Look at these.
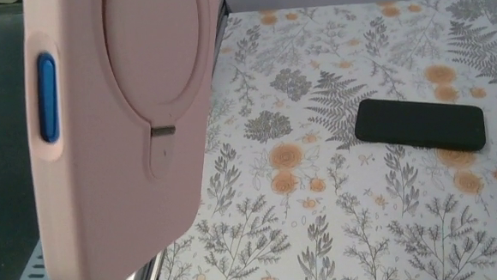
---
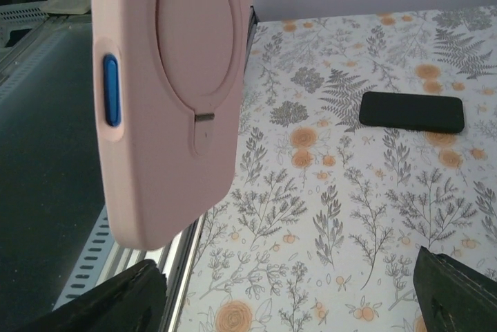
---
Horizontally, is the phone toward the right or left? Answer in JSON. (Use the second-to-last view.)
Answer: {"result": "right"}
